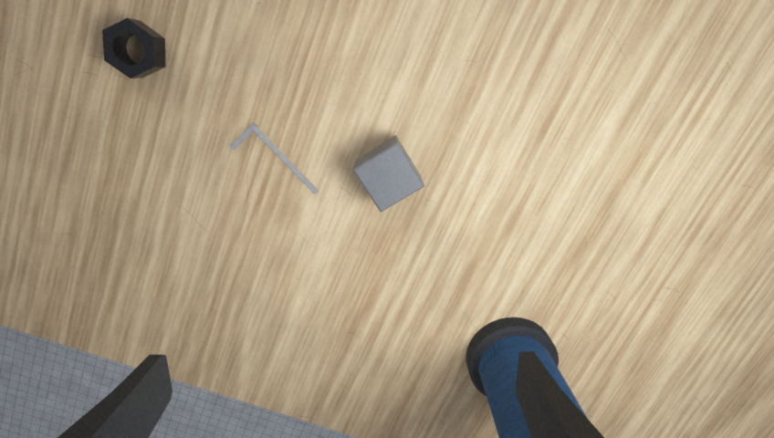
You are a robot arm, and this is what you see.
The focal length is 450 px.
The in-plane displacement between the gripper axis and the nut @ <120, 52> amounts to 197 millimetres to the left and 87 millimetres up.
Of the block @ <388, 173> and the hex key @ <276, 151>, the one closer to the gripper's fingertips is the block.
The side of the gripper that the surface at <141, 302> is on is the left.
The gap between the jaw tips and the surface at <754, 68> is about 448 millimetres.
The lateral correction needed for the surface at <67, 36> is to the left.
